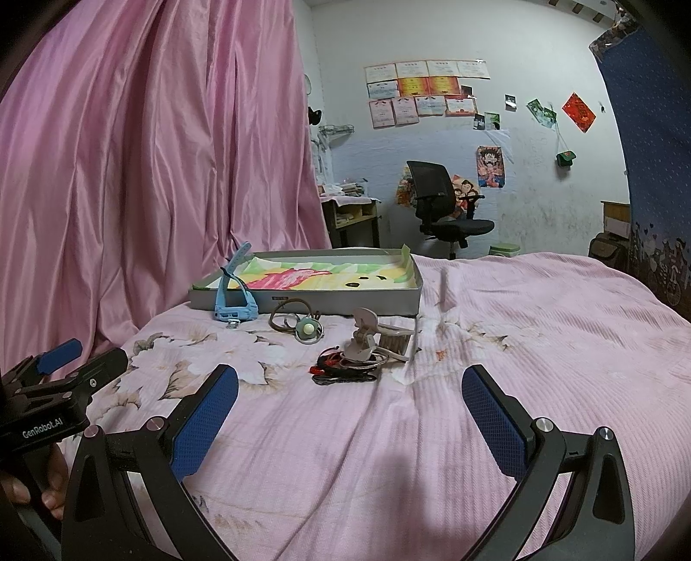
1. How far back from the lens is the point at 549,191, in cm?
~169.5 centimeters
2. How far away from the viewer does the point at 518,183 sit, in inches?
~70.2 inches
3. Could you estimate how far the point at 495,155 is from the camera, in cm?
~177.4 centimeters
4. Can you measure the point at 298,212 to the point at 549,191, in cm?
~210.9 centimeters
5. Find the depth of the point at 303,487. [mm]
~105 millimeters
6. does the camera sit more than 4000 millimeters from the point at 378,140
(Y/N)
N
